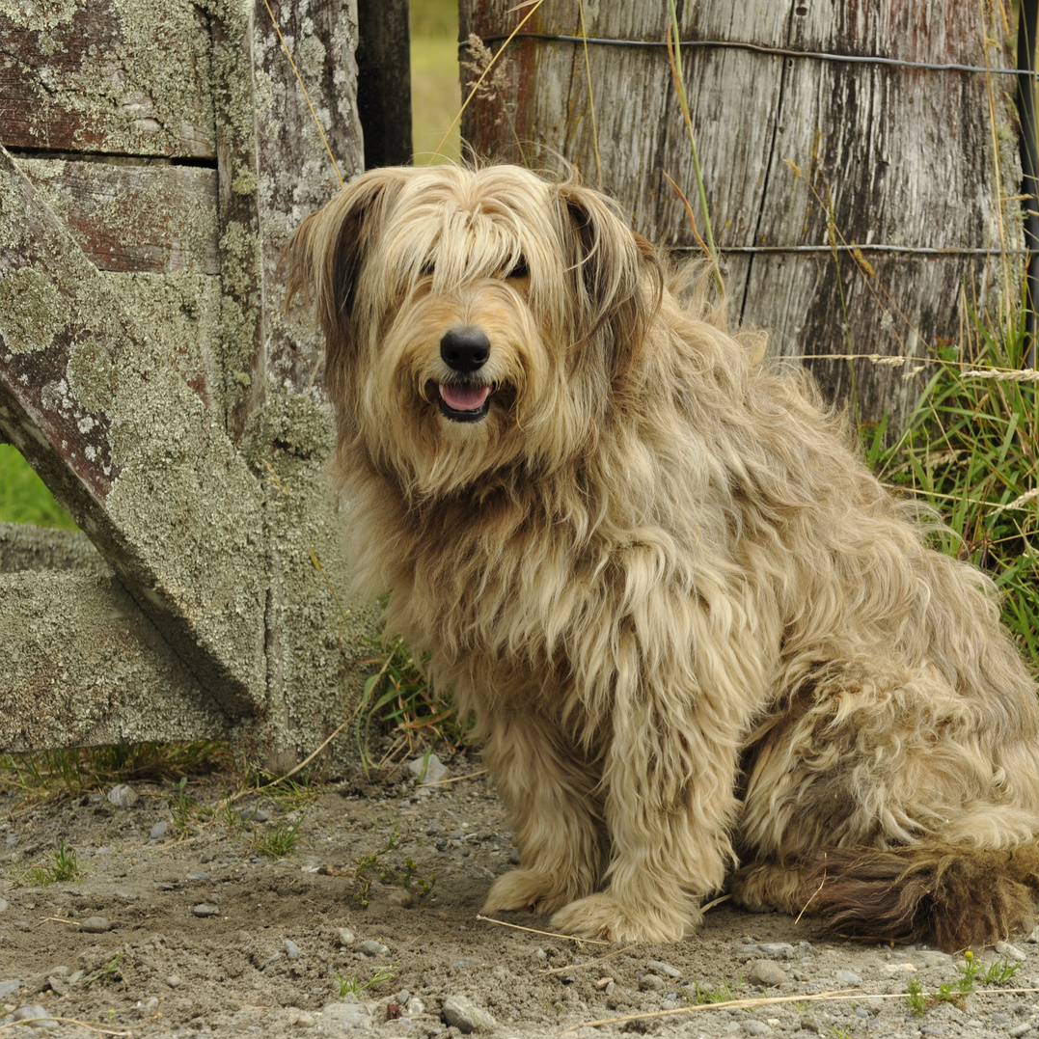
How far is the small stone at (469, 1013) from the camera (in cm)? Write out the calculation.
Opposite edges: (444, 999), (491, 1031)
Real span ~ 11.3 cm
Apparent span = sqrt((491 - 444)**2 + (1031 - 999)**2) = 57 px
Focal length ~ 1340 px
Distance from the camera = focal length * real span / apparent span = 1340 * 11.3 / 57 = 265.6 cm
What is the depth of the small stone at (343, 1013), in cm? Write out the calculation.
Opposite edges: (322, 1013), (370, 1017)
Real span ~ 9.6 cm
Apparent span = sqrt((370 - 322)**2 + (1017 - 1013)**2) = 48 px
Distance from the camera = focal length * real span / apparent span = 1340 * 9.6 / 48 = 268.0 cm
